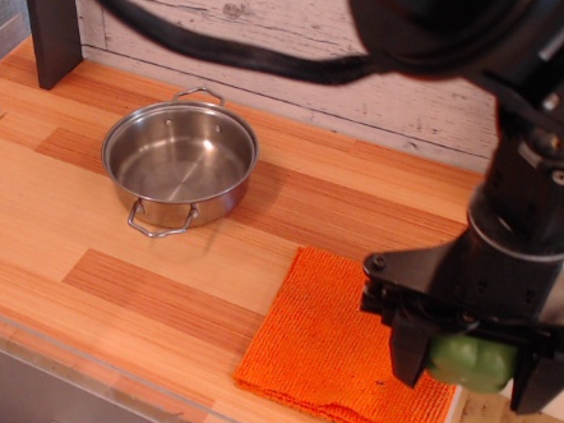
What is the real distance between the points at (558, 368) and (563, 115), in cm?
14.0
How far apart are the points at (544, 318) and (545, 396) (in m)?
0.046
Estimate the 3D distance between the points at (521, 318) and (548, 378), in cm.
3.5
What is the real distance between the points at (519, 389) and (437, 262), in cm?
7.6
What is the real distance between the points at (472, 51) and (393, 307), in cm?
17.7
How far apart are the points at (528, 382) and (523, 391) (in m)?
0.008
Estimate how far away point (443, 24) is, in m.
0.159
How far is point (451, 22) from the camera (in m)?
0.158
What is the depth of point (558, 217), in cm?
24.7
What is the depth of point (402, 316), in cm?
31.3
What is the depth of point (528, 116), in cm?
19.4
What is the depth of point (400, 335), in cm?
31.9
